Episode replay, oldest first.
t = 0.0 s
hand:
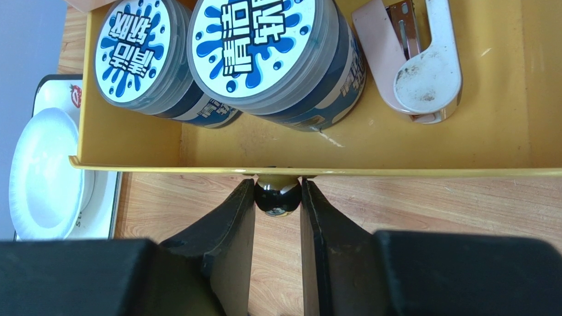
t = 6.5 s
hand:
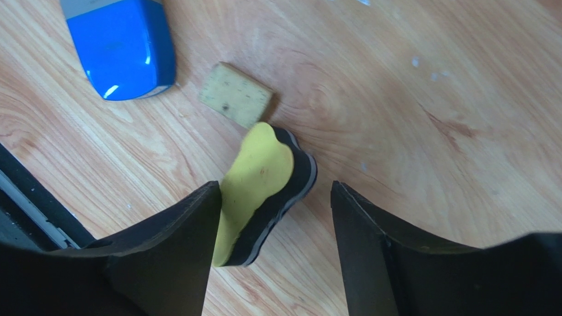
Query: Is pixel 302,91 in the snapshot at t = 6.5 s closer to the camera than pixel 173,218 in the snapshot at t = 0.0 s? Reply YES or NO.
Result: YES
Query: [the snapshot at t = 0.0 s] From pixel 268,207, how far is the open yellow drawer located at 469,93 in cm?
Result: 11.1 cm
